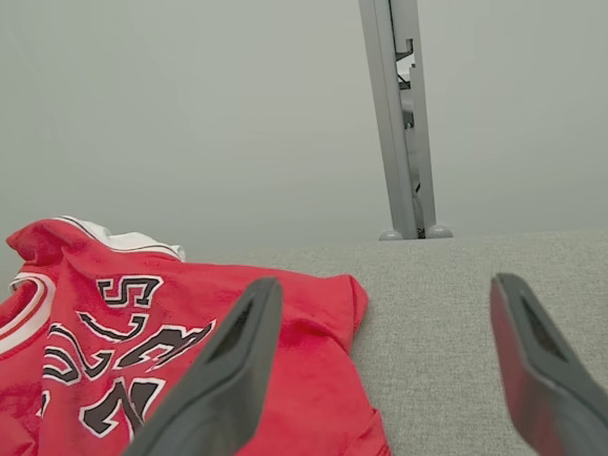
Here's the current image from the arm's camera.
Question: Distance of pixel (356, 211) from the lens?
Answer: approx. 74.7 cm

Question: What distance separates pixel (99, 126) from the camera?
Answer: approx. 77.0 cm

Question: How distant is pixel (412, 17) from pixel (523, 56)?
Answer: approx. 14.7 cm

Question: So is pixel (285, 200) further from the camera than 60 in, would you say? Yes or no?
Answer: no

